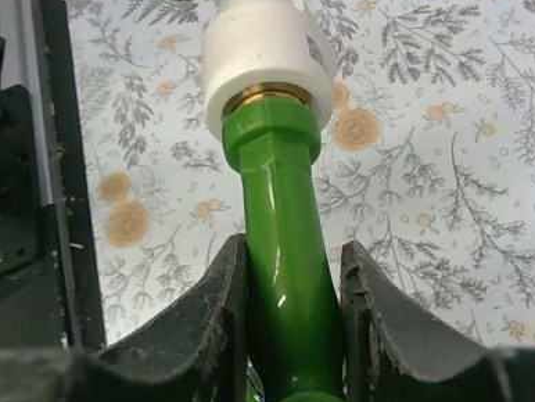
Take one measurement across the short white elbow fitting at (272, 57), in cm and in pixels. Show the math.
True span ≈ 4.1 cm
Edge pixels: (202, 61), (335, 54)
Span in pixels = √((335 − 202)² + (61 − 54)²) = 133 px
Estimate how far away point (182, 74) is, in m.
0.508
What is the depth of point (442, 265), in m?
0.376
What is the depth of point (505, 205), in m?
0.386
